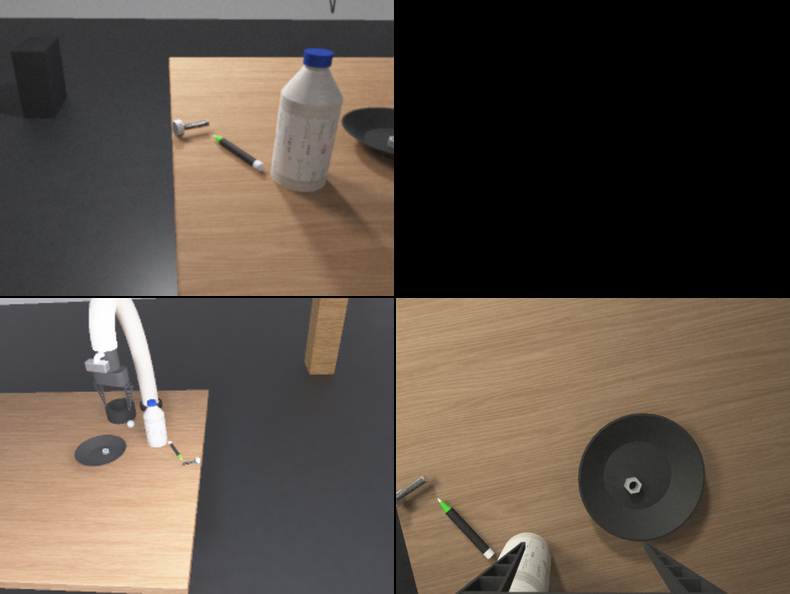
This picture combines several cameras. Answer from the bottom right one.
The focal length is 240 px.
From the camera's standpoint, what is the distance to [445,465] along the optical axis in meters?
0.312

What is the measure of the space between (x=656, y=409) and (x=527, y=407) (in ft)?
0.582

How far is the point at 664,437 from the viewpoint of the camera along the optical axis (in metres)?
0.336

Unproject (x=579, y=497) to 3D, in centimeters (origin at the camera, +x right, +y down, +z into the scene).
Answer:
(-2.0, 7.2, 33.7)

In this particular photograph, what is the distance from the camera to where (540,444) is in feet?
1.073

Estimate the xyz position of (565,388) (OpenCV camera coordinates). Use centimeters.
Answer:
(-3.8, -7.8, 32.8)

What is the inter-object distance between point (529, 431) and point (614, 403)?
123mm

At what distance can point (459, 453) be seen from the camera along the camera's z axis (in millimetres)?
314

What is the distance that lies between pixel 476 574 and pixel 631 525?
22.1cm

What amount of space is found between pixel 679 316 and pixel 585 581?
38.9cm

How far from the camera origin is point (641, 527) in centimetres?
33.3

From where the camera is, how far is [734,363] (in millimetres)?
357

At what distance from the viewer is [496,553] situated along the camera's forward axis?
0.325m

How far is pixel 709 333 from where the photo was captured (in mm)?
350

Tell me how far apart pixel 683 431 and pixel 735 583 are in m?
0.241

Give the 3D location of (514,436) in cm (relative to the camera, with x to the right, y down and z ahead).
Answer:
(-10.7, -1.3, 32.2)

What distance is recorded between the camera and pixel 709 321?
350 mm
